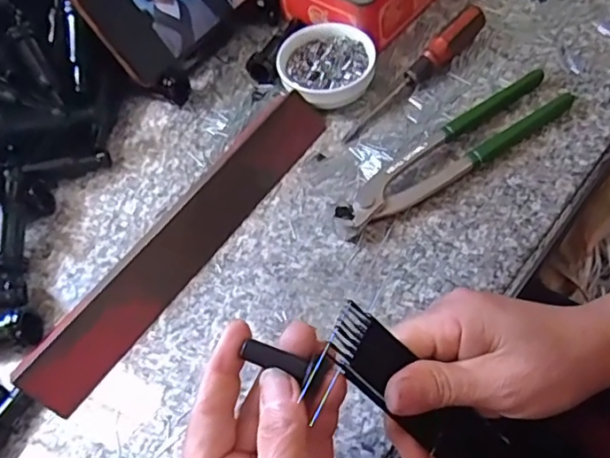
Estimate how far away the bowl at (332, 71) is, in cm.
43.3
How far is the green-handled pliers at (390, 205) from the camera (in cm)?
39.6
